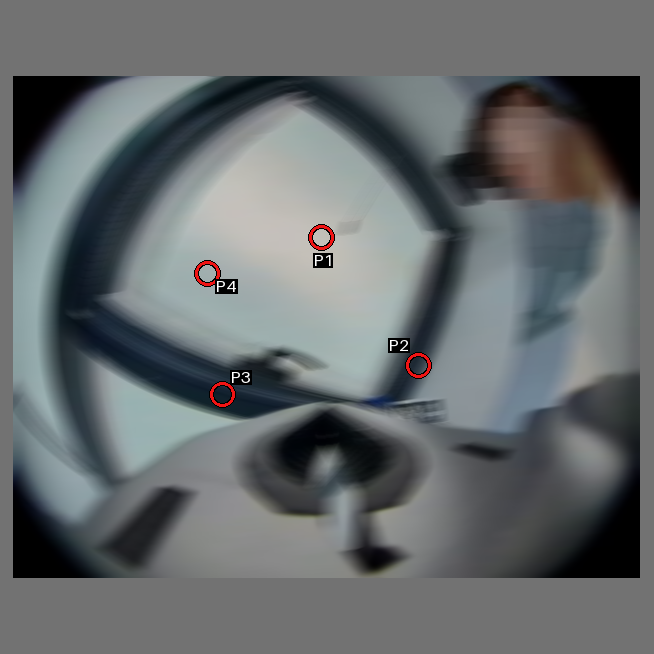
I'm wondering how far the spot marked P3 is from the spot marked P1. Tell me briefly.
approx 0.388 metres
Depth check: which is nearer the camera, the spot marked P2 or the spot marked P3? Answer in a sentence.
The spot marked P3 is nearer the lens.
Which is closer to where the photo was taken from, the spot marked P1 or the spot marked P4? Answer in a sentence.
The closer one is the spot marked P4.
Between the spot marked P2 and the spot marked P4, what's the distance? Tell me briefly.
0.630 metres or so.
